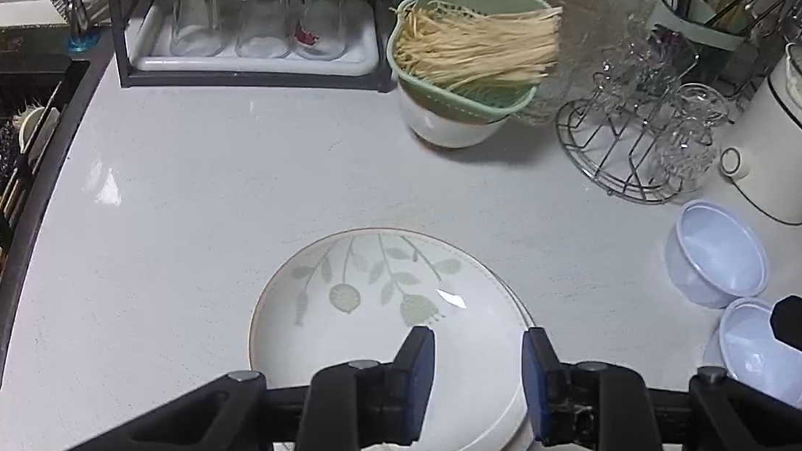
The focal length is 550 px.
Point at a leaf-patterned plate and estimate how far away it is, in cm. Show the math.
Position in the image: (345, 300)
Edges: (301, 250), (502, 449)
Size in pixels = √((502 - 301)² + (449 - 250)²) = 283 px
Real size ≈ 18.9 cm
Depth = focal length × real size / size in pixels = 550 × 18.9 / 283 = 36.7 cm
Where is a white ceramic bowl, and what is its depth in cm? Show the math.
Position in the image: (455, 132)
Edges: (399, 107), (486, 137)
Size in pixels = √((486 - 399)² + (137 - 107)²) = 92 px
Real size ≈ 8.4 cm
Depth = focal length × real size / size in pixels = 550 × 8.4 / 92 = 50.2 cm
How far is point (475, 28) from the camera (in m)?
0.463
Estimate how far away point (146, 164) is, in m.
0.415
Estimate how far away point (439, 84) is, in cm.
47.3
